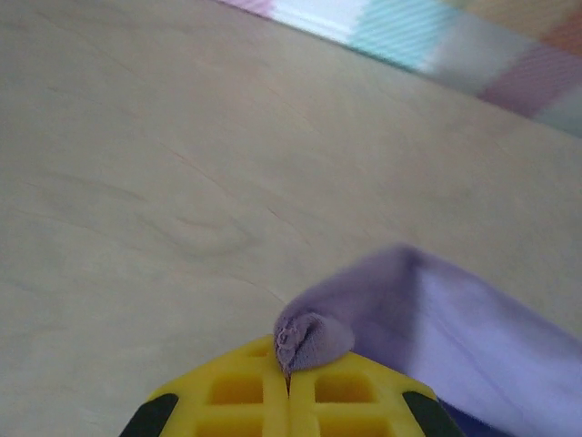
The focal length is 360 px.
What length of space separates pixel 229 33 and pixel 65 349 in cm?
31.0

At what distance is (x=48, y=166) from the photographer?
267 millimetres

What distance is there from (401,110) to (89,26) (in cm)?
31.1

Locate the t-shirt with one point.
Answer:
(314, 338)

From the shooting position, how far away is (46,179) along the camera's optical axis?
0.26m

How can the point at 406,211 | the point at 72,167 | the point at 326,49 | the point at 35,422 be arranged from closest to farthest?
the point at 35,422, the point at 72,167, the point at 406,211, the point at 326,49

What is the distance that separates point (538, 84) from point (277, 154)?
0.32 meters

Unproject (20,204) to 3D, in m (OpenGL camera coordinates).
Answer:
(-0.190, 0.011, -0.253)

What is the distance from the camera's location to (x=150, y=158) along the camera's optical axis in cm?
29.0

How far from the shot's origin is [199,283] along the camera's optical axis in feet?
0.88

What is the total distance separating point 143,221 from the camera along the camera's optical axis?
0.27m

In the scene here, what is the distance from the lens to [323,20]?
1.208 feet

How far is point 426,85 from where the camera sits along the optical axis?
40.4 cm

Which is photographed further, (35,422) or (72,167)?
(72,167)

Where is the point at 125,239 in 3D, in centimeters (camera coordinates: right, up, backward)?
(-11.9, -1.5, -26.4)

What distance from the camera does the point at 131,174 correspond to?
28.1cm

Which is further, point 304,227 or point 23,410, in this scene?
point 304,227

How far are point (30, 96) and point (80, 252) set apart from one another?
0.448ft
